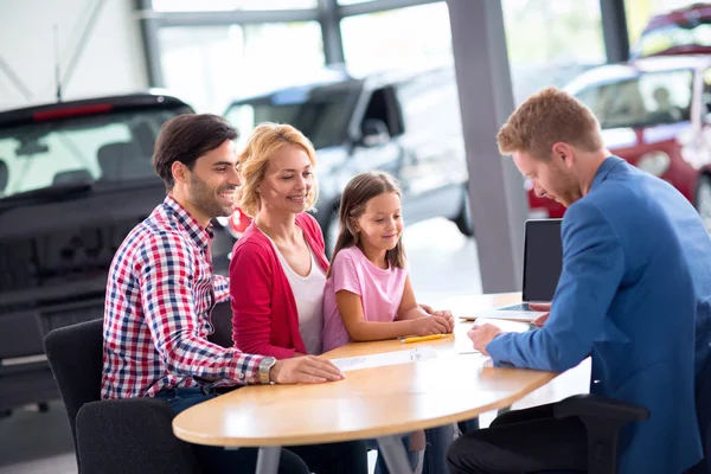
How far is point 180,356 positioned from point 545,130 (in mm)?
1031

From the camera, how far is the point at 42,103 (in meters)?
5.05

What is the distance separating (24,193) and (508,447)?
3.20 meters

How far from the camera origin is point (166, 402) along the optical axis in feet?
8.63

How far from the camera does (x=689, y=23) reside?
10930 millimetres

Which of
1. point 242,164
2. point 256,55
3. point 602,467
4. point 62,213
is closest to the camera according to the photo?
point 602,467

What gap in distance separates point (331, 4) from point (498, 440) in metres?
11.6

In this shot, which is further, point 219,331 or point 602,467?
point 219,331

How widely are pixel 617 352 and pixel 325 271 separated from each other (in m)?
1.12

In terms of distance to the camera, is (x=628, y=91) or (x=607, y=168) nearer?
(x=607, y=168)

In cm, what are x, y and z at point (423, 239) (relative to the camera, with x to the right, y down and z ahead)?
(67, 3, 1055)

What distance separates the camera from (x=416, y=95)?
8.58 metres

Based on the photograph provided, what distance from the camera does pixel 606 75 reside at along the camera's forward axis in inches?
334

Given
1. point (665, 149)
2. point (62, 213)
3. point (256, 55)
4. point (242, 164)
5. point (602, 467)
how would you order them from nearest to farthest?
point (602, 467), point (242, 164), point (62, 213), point (665, 149), point (256, 55)

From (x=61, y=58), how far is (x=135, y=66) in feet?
3.01

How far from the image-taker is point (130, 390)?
111 inches

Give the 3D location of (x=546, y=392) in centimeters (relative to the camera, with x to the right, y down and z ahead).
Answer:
(87, 71, 491)

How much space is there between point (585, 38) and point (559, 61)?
0.42m

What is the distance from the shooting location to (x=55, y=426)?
558 cm

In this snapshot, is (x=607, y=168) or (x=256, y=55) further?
(x=256, y=55)

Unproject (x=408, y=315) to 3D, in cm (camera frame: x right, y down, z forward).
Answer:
(16, 24, 328)

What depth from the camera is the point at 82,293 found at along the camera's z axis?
4.71 meters

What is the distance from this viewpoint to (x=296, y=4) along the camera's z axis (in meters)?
13.3
